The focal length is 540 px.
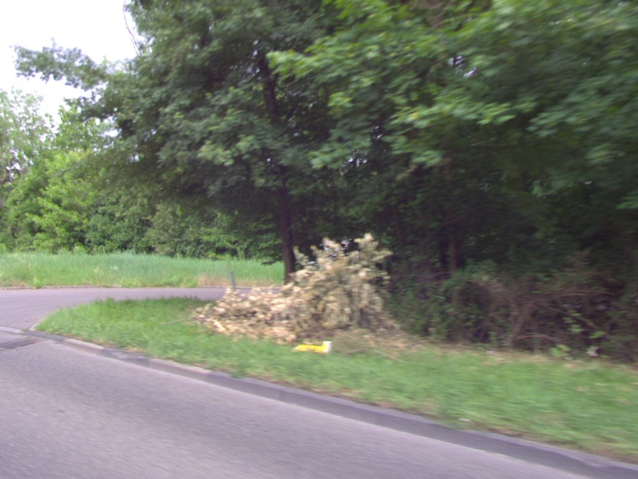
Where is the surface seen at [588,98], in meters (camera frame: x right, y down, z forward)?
(2.81, -1.46, 6.18)

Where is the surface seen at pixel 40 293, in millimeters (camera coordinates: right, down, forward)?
(-8256, 1578, 15112)

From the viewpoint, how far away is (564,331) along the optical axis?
30.4 feet

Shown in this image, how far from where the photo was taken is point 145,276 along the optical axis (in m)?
20.0

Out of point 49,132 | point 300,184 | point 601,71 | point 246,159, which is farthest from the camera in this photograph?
point 49,132

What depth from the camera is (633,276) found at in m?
8.21

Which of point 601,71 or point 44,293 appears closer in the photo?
point 601,71

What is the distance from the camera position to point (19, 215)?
41.2 meters

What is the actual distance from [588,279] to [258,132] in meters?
5.01

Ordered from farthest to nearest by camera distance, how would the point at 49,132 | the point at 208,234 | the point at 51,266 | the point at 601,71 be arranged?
the point at 49,132
the point at 208,234
the point at 51,266
the point at 601,71

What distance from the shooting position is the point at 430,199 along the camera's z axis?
30.3ft

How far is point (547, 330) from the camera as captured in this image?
336 inches

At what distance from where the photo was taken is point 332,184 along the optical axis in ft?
40.7

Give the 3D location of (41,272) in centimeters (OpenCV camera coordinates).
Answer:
(-1025, 118, 1881)

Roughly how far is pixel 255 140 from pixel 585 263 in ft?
16.5

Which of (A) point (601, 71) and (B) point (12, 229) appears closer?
(A) point (601, 71)

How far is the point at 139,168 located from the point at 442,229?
18.4 feet

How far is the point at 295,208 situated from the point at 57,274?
12371mm

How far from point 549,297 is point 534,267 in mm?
1215

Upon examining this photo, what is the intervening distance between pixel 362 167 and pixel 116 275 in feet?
40.8

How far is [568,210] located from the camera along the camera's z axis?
1030 cm

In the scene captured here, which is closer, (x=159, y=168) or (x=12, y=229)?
(x=159, y=168)

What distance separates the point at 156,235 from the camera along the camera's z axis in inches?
1342
